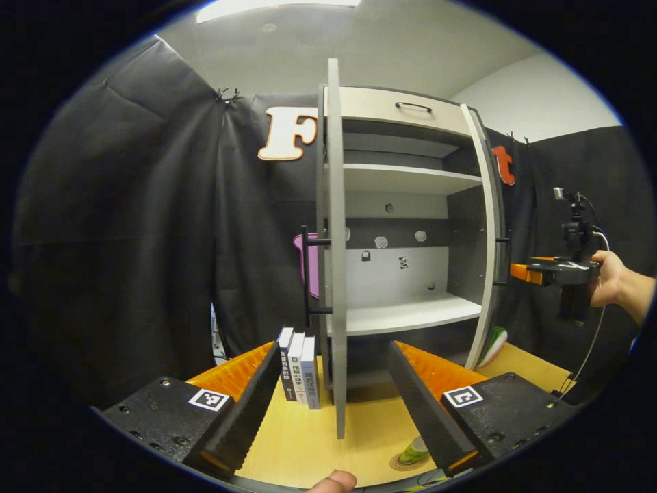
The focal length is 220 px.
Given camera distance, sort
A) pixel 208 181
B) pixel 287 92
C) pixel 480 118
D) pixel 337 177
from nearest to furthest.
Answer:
1. pixel 337 177
2. pixel 480 118
3. pixel 208 181
4. pixel 287 92

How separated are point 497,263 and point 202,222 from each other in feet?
3.047

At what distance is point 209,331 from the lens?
0.657 metres

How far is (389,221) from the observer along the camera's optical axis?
75.5cm

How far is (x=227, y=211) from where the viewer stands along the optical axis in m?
0.783

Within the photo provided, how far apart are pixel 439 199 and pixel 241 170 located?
79.5 centimetres

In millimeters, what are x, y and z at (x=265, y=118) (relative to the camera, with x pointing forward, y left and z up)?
(783, 281, 638)

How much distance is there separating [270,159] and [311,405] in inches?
40.30

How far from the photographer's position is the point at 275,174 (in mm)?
812

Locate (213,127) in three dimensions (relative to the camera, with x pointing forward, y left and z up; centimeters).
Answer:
(69.8, 48.1, 56.5)

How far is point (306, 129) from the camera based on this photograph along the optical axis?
793 millimetres

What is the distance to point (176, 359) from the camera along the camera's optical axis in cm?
45.2

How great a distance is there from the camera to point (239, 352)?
78.3 cm

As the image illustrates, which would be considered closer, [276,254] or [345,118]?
[345,118]

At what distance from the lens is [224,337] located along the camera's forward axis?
0.769 meters

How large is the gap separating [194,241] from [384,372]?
77.6 cm

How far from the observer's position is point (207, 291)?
2.236 ft

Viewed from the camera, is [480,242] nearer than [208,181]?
Yes

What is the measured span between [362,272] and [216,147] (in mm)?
813

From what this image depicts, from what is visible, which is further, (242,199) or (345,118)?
(242,199)

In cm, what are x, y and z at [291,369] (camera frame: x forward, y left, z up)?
(53.0, 10.7, -39.8)

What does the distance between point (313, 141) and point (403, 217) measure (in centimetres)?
50.0

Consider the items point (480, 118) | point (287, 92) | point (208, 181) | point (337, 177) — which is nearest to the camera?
point (337, 177)
